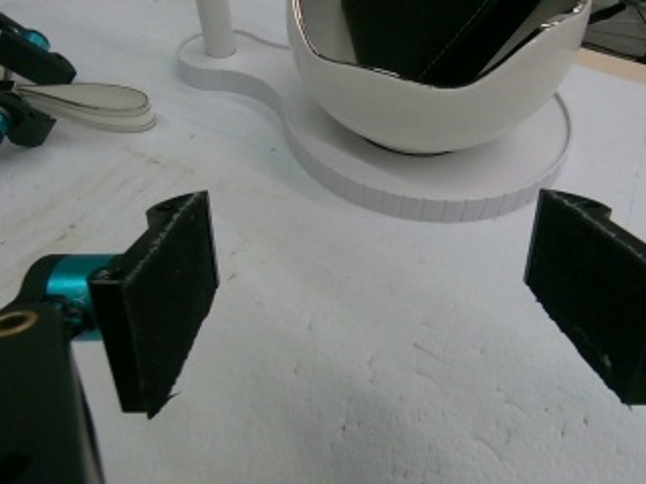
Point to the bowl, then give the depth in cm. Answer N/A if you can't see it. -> (433, 91), 16.6 centimetres
